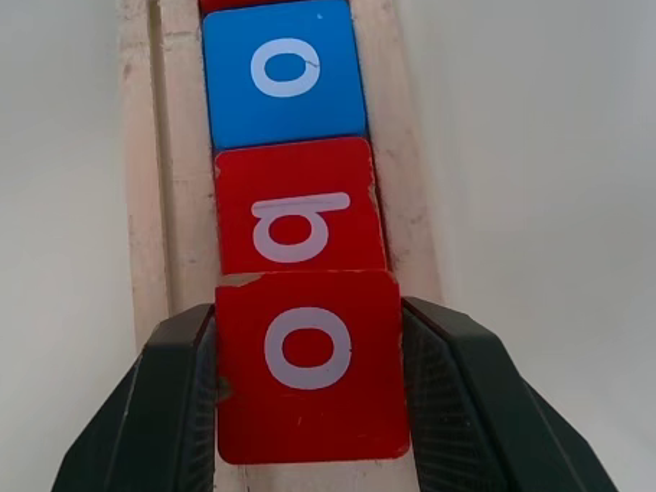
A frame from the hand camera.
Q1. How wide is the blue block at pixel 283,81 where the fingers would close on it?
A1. 0.033 m

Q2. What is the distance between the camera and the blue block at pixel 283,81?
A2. 0.123 m

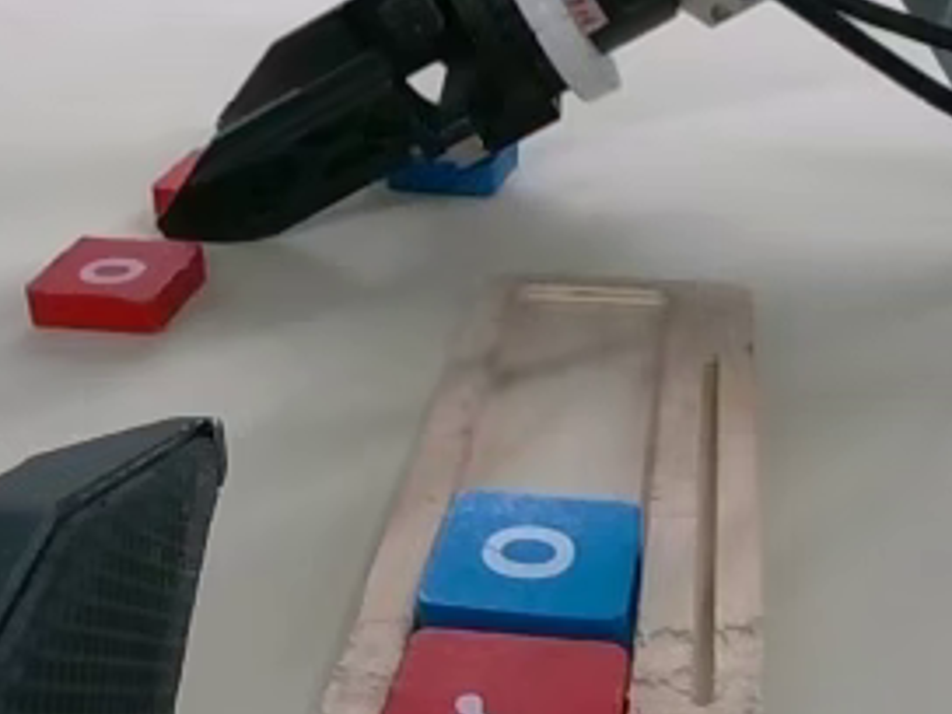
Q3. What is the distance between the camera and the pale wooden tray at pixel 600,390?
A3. 0.261 m

